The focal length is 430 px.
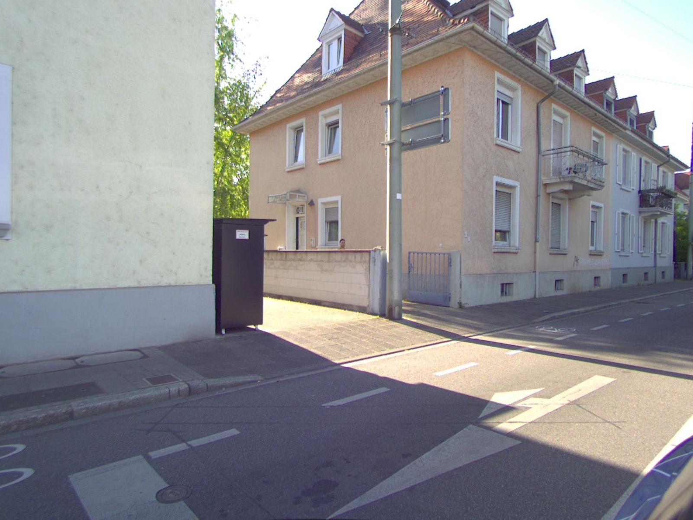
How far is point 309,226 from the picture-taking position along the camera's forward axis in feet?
57.0

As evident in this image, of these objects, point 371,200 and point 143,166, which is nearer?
point 143,166

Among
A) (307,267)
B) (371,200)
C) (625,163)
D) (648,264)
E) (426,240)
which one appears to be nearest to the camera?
(307,267)

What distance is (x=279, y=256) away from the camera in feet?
42.5

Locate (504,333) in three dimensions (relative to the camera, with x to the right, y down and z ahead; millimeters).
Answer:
(3179, 1415, 8915)

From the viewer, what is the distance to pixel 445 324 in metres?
9.44

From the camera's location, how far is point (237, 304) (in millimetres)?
7424

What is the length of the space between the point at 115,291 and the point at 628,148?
998 inches

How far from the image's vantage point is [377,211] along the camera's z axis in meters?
14.7

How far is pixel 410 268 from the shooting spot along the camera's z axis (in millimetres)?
13140

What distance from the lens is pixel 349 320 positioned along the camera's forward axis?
29.3 ft

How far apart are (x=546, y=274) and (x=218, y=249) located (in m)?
12.8

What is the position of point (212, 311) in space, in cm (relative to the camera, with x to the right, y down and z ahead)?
(-224, 83, 705)

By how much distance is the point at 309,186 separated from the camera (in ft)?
56.8

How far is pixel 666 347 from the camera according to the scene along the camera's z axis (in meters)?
7.70

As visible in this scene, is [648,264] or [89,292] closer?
[89,292]

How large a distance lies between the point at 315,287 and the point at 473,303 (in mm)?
4598

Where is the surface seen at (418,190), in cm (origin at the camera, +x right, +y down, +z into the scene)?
(220, -206, 1345)

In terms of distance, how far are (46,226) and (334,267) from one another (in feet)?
22.2

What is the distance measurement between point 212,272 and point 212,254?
543mm

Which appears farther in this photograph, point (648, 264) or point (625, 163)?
point (648, 264)

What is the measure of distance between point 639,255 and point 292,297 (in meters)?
20.8

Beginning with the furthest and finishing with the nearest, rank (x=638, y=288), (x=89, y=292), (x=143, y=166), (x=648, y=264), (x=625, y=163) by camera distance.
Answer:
(x=648, y=264)
(x=625, y=163)
(x=638, y=288)
(x=143, y=166)
(x=89, y=292)
